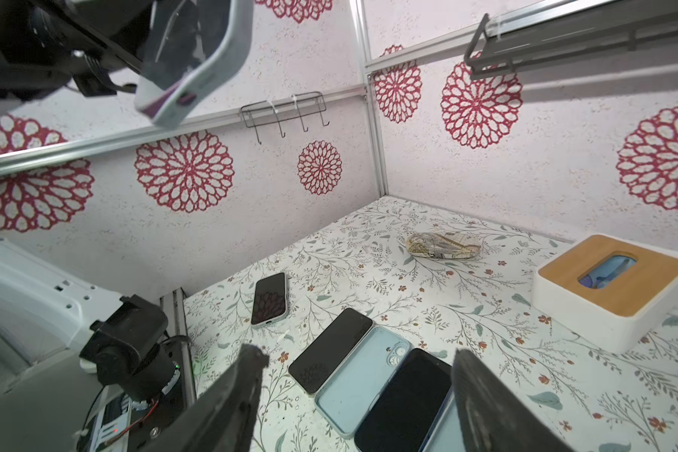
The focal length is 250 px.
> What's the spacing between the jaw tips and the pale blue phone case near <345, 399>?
~31.0 centimeters.
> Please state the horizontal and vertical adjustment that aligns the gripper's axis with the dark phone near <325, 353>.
5.3 centimeters left, then 27.8 centimeters down.
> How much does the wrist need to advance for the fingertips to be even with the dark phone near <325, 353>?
~21.2 centimeters.
